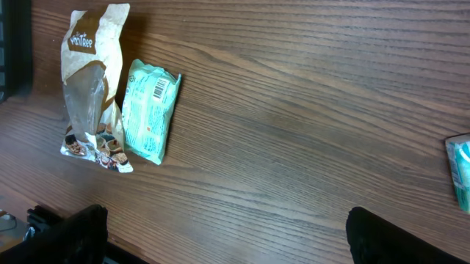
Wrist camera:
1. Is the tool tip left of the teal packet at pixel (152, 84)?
Nope
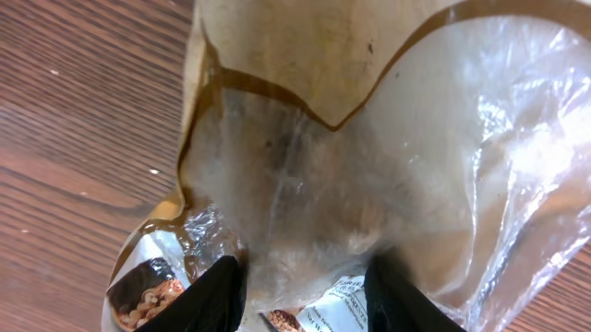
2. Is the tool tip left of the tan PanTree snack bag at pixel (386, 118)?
Yep
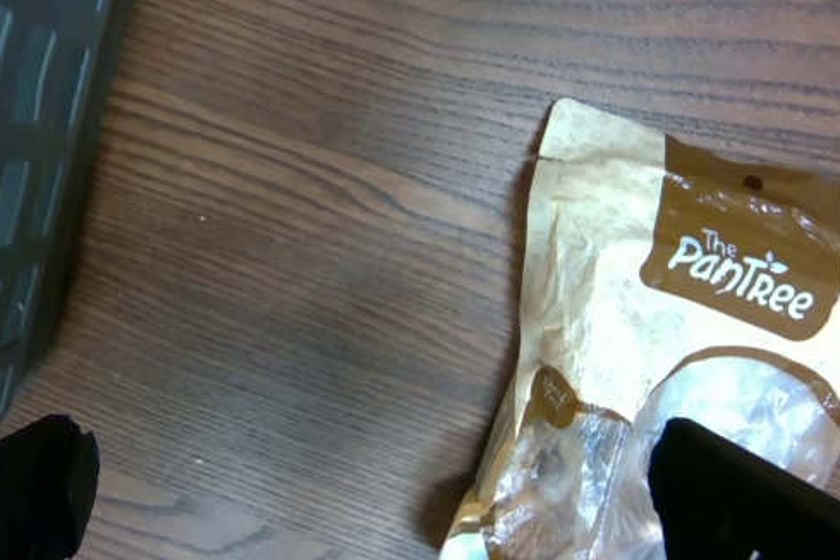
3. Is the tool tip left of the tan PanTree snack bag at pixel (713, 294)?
Yep
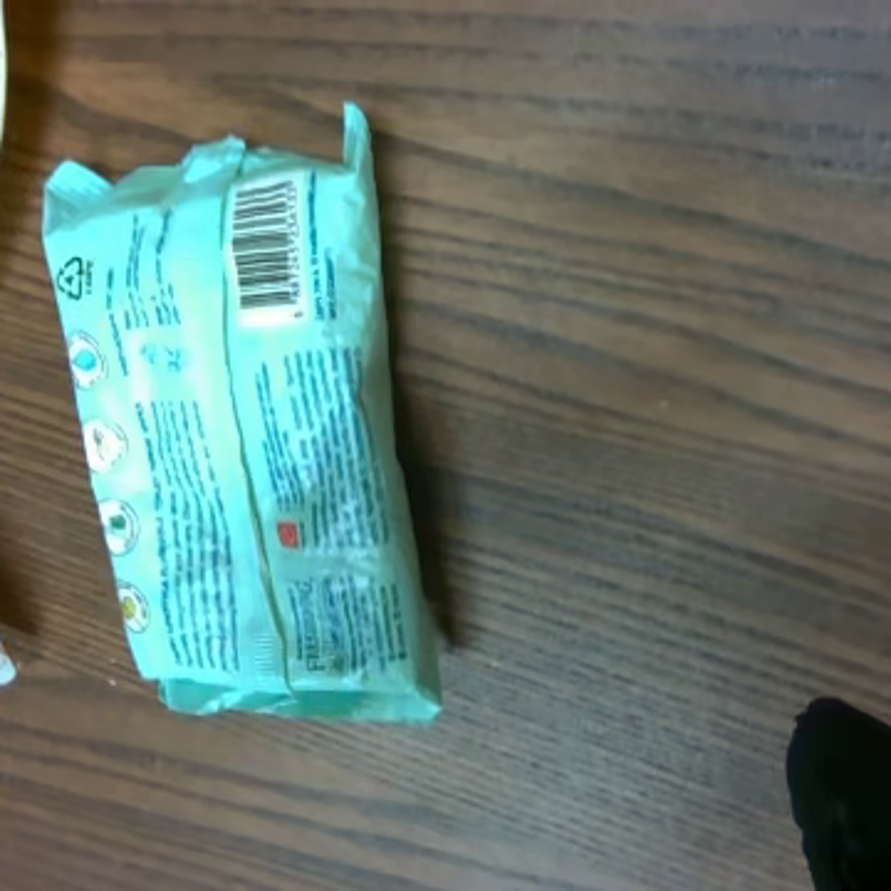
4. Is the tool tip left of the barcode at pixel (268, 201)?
Nope
